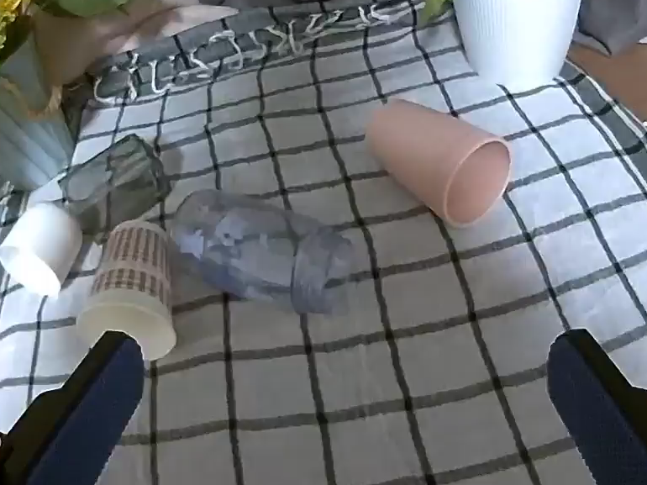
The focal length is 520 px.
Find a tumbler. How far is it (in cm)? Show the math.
Position in the image: (262, 251)
Edges: (240, 298), (273, 204)
Span in pixels = sqrt((273 - 240)^2 + (298 - 204)^2) = 100 px
Physical span ≈ 7.0 cm
Distance = focal length * physical span / span in pixels = 520 * 7.0 / 100 = 36.4 cm
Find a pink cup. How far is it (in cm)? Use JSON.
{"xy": [443, 159], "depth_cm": 36.5}
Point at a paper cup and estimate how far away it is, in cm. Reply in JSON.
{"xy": [132, 285], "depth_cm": 33.7}
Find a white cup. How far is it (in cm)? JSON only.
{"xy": [39, 247], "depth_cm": 38.9}
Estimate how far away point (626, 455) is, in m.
0.070
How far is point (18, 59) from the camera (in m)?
0.440
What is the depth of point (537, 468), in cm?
26.4
